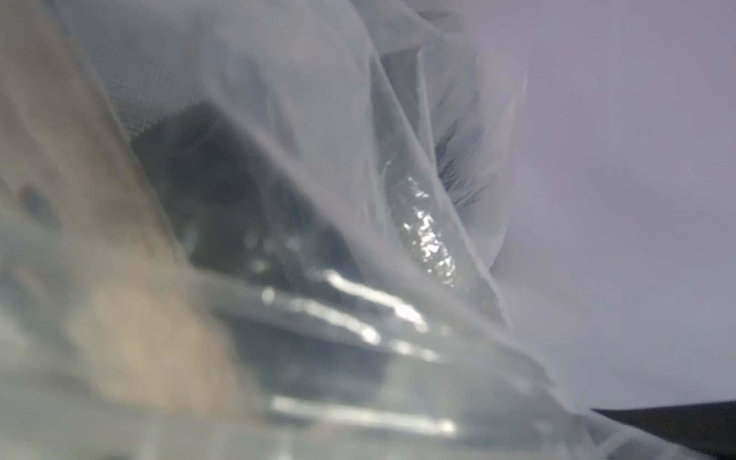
Give me the depth of pixel (688, 334). I need it in millimeters. Just the number. Answer: 551
farther from camera: pixel (622, 426) than pixel (622, 355)? Answer: No.
Estimate, in the real 3D scene, the distance from pixel (572, 224) to pixel (683, 14). I need it in millimeters. Just the number. Answer: 235
How far is pixel (705, 283) from where the picture was taken in millimeters? Just the number. Answer: 523
Distance of pixel (719, 108) from the lens in millimeters? Just the number. Answer: 484
In terms of depth, which comes first from the camera: pixel (572, 224) or pixel (683, 14)? Answer: pixel (683, 14)
dist pixel (622, 426) to pixel (688, 334) in millimeters? Just the number. Answer: 523
